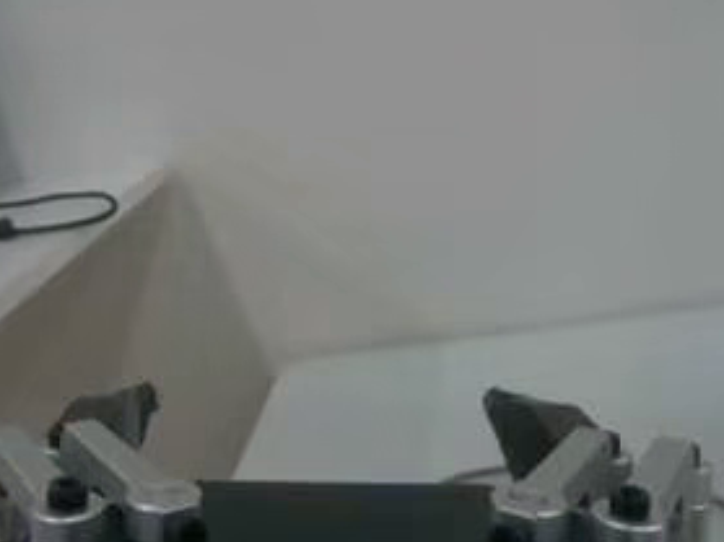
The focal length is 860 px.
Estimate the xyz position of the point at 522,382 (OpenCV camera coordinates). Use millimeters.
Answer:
(121, 84, 677)

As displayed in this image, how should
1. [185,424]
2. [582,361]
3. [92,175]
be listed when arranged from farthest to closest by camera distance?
[185,424] > [92,175] > [582,361]

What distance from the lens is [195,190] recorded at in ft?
2.50

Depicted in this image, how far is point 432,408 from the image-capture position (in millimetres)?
672

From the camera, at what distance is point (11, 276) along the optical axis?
1.676ft

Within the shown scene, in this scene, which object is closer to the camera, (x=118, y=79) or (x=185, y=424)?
(x=118, y=79)

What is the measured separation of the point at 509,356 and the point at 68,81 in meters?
0.45

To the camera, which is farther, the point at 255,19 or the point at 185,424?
the point at 185,424

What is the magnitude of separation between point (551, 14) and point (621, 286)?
233mm

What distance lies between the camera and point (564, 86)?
2.248ft

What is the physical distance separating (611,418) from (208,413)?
0.40 meters

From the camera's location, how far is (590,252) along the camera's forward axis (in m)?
0.73

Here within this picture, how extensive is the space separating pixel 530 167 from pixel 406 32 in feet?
0.49

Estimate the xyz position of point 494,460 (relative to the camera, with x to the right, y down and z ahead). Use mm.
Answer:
(87, 125, 593)

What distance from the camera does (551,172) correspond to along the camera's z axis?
27.96 inches

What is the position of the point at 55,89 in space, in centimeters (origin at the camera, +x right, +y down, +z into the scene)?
(-28.0, -16.5, 74.8)

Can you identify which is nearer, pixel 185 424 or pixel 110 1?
pixel 110 1

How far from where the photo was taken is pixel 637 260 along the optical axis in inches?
28.51

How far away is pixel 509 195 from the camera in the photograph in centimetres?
72.1

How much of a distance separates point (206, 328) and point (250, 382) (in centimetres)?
6.7

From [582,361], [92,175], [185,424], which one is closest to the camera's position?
[582,361]

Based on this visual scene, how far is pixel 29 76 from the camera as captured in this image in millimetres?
748

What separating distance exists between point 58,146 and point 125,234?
103 millimetres
